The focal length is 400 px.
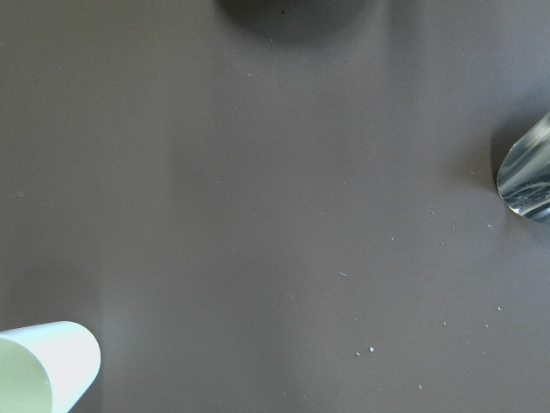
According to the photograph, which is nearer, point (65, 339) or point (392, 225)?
point (65, 339)

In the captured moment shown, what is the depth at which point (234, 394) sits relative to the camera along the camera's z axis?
313 millimetres

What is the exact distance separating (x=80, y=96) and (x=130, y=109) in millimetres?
44

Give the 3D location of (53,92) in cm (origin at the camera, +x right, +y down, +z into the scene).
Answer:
(-18.1, -9.3, 33.1)

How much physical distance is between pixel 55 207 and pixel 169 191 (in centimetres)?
9.3

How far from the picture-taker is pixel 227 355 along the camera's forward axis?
31.5cm

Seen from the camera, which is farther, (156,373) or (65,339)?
(156,373)

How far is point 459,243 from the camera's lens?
314 mm

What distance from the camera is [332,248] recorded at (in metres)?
0.316

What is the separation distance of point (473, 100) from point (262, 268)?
0.213m

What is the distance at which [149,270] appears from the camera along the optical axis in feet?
1.051

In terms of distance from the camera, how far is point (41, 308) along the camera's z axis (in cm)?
32.2

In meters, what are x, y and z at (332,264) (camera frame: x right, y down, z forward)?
(0.045, 0.045, 0.316)

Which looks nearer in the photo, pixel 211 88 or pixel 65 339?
pixel 65 339

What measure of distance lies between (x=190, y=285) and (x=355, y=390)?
0.496 ft

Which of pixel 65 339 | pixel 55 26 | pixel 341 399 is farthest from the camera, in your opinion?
pixel 55 26

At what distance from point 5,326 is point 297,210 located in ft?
0.823

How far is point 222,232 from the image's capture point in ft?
1.050

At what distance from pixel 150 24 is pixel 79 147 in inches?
4.56

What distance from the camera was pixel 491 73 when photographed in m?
0.320

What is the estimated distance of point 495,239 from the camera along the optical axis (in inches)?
12.32

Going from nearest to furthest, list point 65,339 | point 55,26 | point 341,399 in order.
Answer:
1. point 65,339
2. point 341,399
3. point 55,26

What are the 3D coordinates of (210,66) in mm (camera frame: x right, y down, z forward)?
(-52, -113, 328)
